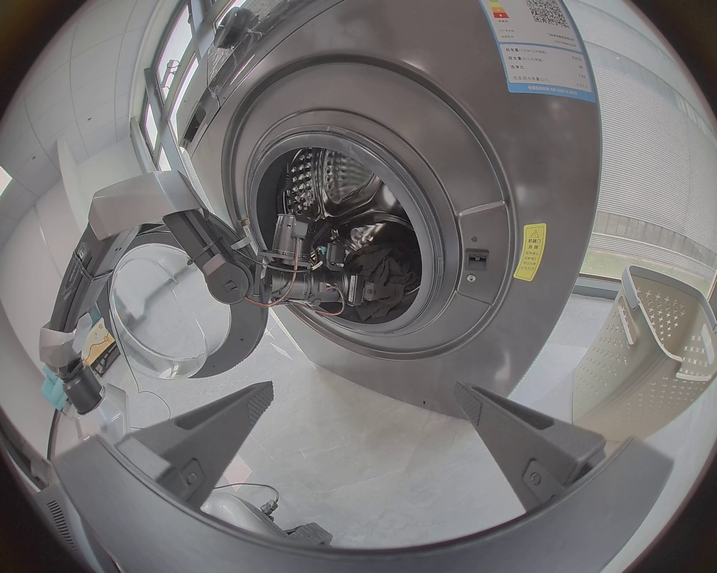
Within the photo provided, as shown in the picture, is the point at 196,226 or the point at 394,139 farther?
the point at 196,226

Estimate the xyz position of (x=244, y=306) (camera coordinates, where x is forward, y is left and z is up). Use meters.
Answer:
(0.377, 0.244, -0.043)

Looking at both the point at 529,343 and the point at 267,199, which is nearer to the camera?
the point at 529,343

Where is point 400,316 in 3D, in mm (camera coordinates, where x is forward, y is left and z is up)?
(276, -60, -44)

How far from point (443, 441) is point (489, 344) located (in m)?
0.354

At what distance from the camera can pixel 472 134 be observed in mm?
102

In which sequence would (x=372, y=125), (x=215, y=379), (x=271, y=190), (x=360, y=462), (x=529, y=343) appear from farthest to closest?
(x=215, y=379), (x=360, y=462), (x=271, y=190), (x=529, y=343), (x=372, y=125)

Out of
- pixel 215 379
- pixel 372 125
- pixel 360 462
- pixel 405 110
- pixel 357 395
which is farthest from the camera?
pixel 215 379

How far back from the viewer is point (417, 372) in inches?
13.36

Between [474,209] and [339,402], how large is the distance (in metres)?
0.596

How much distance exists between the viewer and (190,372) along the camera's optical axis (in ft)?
0.979

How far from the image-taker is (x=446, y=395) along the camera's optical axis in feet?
1.141

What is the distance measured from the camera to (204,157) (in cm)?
25.4

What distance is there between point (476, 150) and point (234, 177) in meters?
0.334

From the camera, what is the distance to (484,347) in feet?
0.711

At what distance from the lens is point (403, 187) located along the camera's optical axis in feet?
0.515

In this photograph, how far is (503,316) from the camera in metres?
0.177

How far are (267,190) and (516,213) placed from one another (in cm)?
31.7

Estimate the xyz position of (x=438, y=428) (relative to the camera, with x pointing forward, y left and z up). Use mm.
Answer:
(404, -201, -361)

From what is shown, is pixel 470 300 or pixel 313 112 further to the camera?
pixel 470 300

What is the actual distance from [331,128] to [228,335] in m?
0.442

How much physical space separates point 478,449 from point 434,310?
417mm

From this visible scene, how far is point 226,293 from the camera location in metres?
0.221
